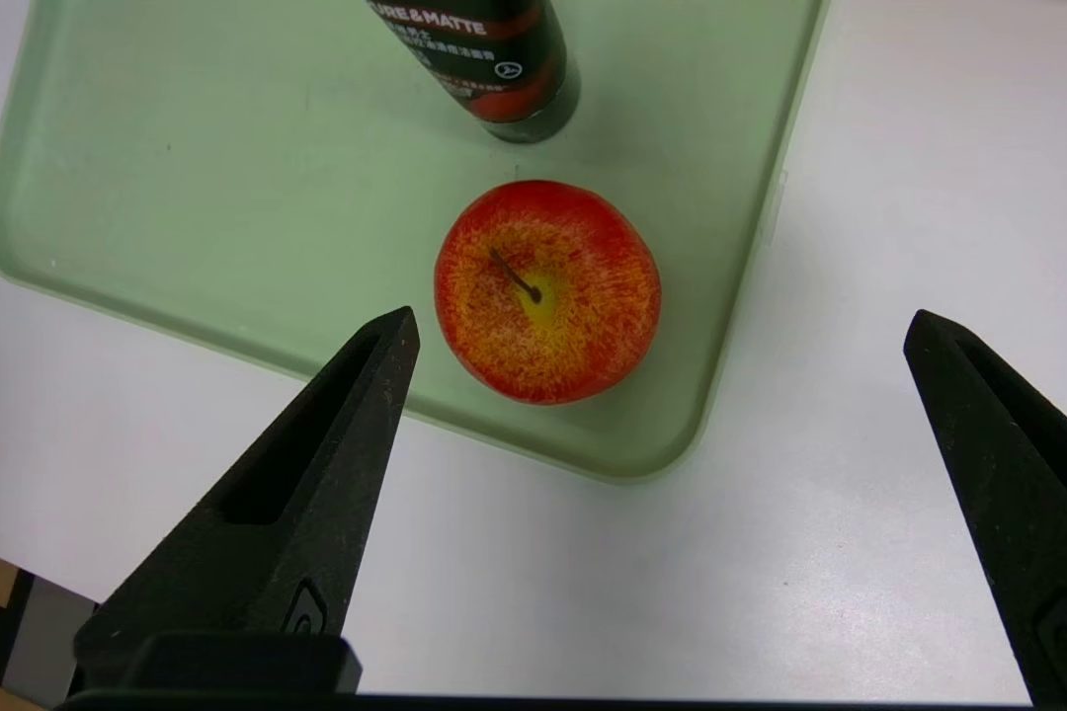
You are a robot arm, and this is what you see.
is the green tray located at 245,166 down or up from the apple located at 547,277 in the frame
Up.

In camera depth, does carrying the green tray located at 245,166 to the apple take it farther from the lens or closer to the lens?
Closer.

For grasp planning: is the width of the apple less than 0.1 meters? Write 1 for yes and 0 for no.
1

